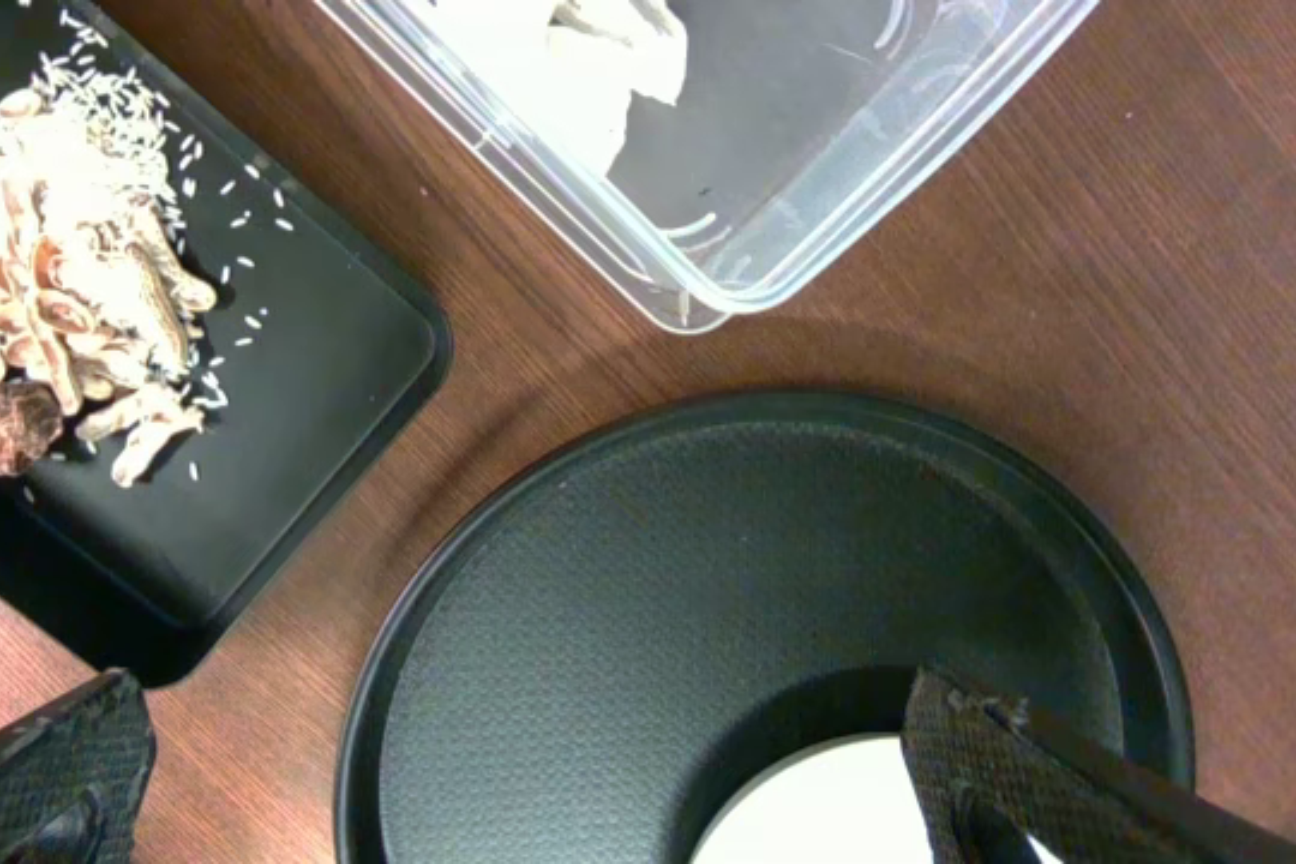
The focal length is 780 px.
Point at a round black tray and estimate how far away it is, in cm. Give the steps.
Pixel: (680, 610)
Opposite edges: (363, 680), (1129, 564)
Span in pixels = √((1129 − 363)² + (680 − 564)²) = 775 px
Real span ≈ 32.1 cm
Distance from the camera = focal length × real span ÷ span in pixels = 780 × 32.1 ÷ 775 = 32.3 cm
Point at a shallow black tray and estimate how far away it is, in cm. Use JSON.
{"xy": [135, 567], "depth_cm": 32.1}
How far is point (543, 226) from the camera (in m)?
0.311
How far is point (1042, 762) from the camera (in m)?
0.070
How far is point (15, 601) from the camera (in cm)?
29.2
